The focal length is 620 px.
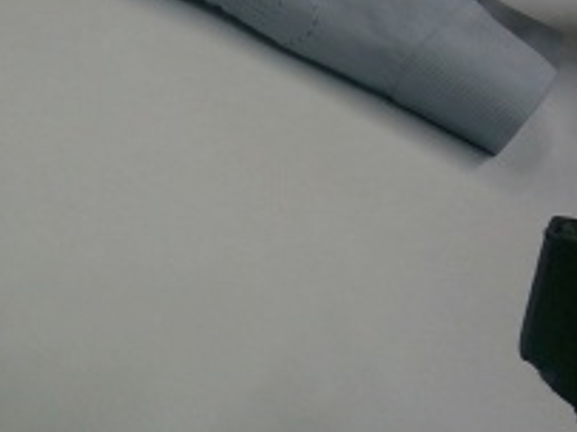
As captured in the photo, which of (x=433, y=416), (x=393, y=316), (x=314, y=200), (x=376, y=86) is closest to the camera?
(x=433, y=416)

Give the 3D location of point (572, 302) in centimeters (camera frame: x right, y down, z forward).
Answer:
(3.6, 1.1, 8.9)

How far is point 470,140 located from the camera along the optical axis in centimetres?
31.1

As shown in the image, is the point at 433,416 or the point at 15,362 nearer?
the point at 15,362

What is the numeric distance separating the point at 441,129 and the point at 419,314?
0.12 metres

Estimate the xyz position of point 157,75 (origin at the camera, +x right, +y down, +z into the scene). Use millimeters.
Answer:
(-60, -65, 279)

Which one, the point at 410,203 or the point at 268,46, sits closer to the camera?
the point at 410,203

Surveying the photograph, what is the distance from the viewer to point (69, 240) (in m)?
0.19

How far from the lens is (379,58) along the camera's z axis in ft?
1.01

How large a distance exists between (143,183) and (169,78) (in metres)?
0.08

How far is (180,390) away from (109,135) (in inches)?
4.51

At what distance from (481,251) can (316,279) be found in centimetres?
7.3

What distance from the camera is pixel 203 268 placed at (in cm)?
20.1

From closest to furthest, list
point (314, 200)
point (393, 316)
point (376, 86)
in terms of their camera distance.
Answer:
point (393, 316) < point (314, 200) < point (376, 86)

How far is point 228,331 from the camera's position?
0.19m

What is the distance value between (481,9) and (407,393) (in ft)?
0.67

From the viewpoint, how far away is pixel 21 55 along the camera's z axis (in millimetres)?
259

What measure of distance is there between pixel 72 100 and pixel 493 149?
0.627ft

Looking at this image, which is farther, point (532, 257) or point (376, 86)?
point (376, 86)

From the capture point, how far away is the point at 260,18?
322mm

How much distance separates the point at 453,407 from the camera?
0.19 metres

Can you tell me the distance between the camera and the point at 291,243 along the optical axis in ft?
0.73

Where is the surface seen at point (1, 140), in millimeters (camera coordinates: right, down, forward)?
(-107, -28, 215)
